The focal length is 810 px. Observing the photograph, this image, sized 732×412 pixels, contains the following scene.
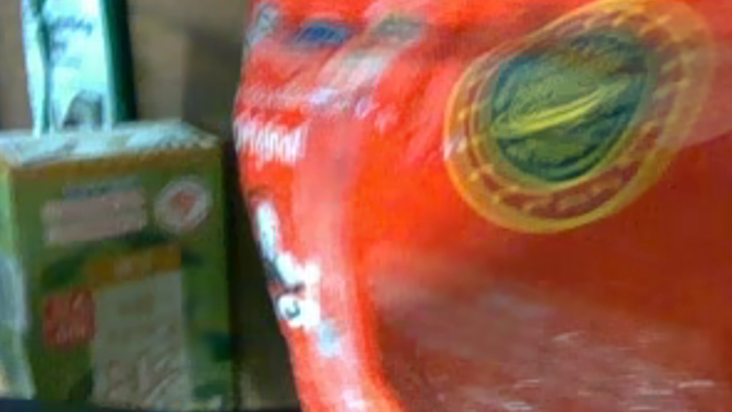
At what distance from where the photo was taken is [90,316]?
0.22 metres

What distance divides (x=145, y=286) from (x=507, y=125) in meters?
0.16

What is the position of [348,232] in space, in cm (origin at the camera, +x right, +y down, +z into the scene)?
(-0.2, 0.4, 11.0)

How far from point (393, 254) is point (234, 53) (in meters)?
0.13

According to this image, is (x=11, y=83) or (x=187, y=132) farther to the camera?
(x=11, y=83)

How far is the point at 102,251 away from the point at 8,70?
13.07 inches

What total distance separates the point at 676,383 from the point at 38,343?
17.7 cm

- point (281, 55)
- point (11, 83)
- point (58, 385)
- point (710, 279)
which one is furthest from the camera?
point (11, 83)

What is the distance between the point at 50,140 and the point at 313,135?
0.433 feet

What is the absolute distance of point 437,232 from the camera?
9.9 cm

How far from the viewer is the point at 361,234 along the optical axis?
10.8 cm

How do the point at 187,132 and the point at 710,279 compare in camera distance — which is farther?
the point at 187,132

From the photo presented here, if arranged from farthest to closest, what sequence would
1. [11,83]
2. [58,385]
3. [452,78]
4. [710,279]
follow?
[11,83]
[58,385]
[452,78]
[710,279]

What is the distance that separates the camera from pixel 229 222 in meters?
0.24

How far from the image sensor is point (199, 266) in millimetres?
237

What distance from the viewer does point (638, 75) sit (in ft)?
0.29

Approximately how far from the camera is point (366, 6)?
127 millimetres

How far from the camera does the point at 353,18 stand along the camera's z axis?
0.420 feet

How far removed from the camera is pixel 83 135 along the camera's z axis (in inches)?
9.24

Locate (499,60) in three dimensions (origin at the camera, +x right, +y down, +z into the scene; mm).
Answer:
(17, -18, 100)

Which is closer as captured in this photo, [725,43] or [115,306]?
[725,43]

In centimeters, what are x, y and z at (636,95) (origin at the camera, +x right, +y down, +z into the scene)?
(3.0, -1.2, 8.7)

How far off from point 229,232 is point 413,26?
13.7cm
